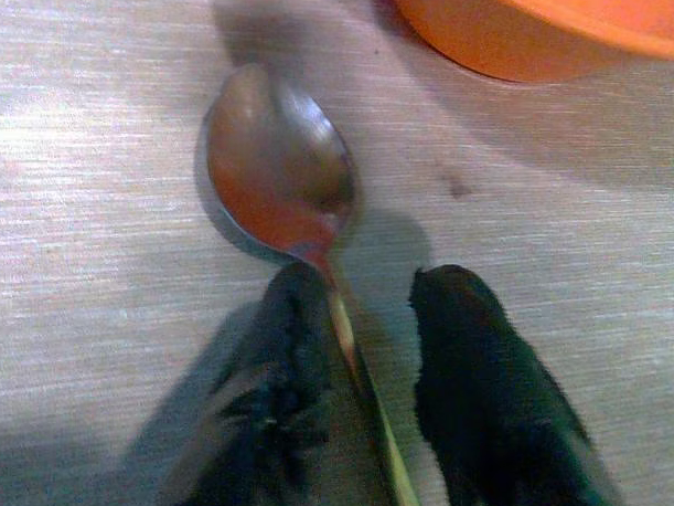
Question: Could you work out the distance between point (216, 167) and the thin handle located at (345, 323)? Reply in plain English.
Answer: Straight line: 2.0 inches.

